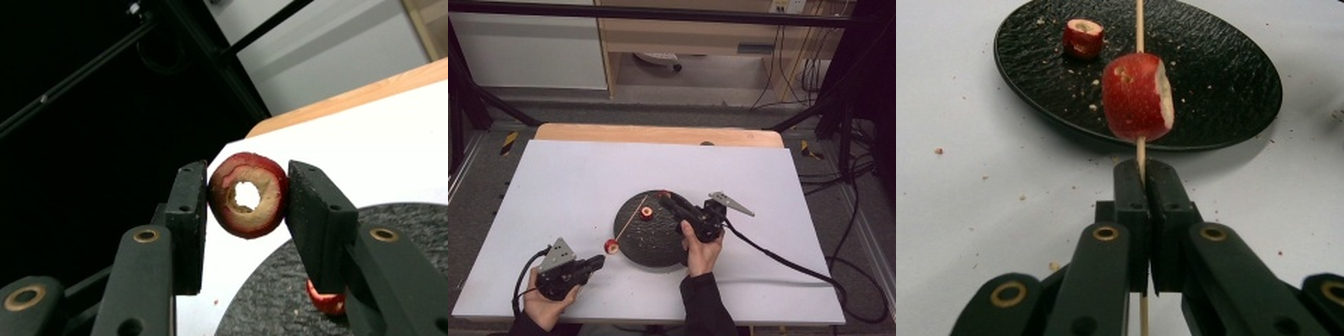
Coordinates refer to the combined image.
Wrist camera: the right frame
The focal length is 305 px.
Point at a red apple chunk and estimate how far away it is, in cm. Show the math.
Pixel: (1137, 98)
Opposite edges: (1138, 54), (1138, 136)
Apparent span = 136 - 54 = 82 px
True span ≈ 2.4 cm
Depth = focal length * true span / apparent span = 305 * 2.4 / 82 = 8.9 cm
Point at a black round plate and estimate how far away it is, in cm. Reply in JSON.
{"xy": [1233, 91], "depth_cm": 22.1}
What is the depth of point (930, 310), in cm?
11.8
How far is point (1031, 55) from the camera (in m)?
0.21
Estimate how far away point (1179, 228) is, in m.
0.07
